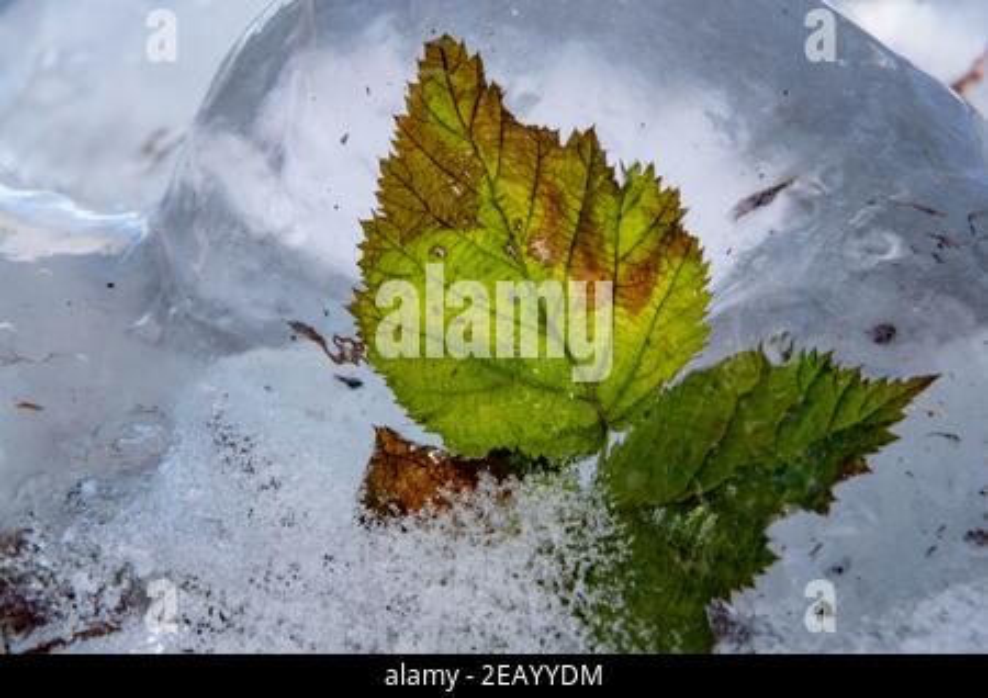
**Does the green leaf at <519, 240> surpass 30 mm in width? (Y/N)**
Y.

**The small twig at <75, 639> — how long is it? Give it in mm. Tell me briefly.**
Best guess, 17 mm.

